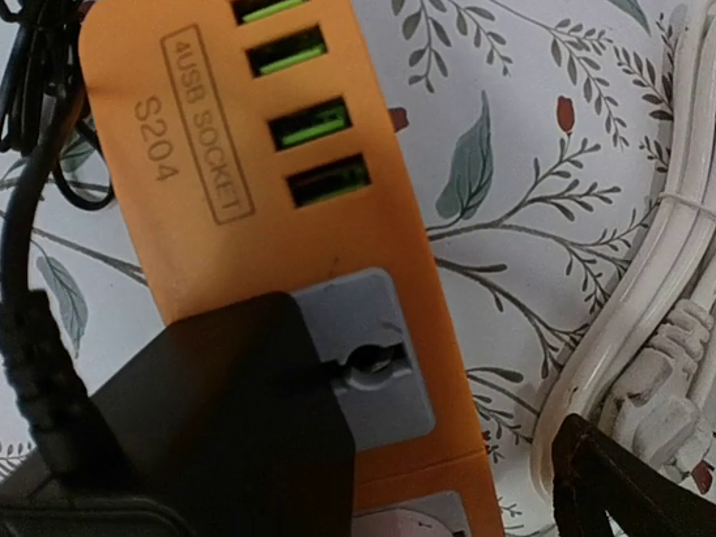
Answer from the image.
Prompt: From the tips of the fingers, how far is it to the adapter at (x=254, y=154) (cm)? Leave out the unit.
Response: 7.0

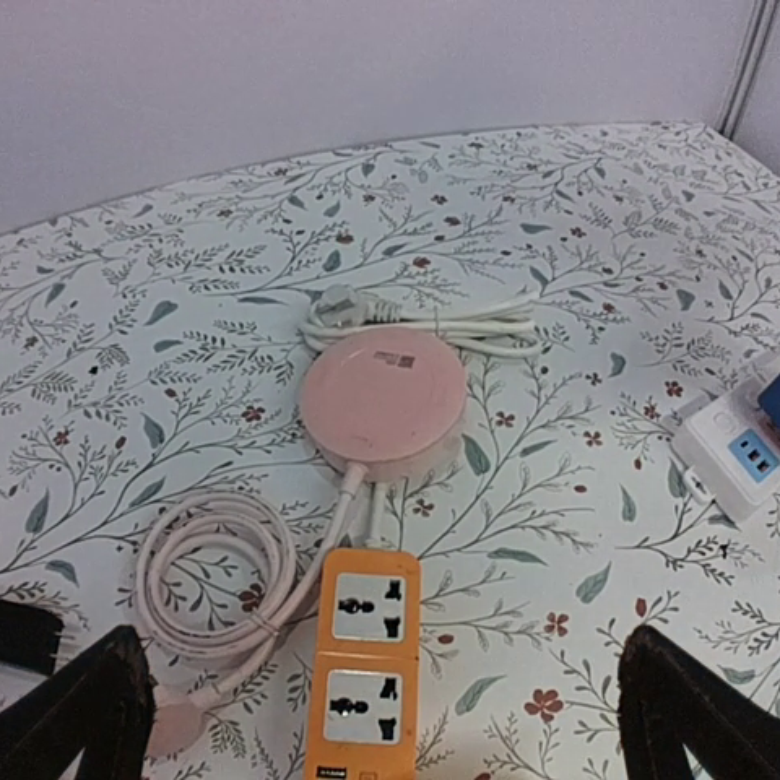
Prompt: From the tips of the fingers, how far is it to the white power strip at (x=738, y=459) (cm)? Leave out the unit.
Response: 31.9

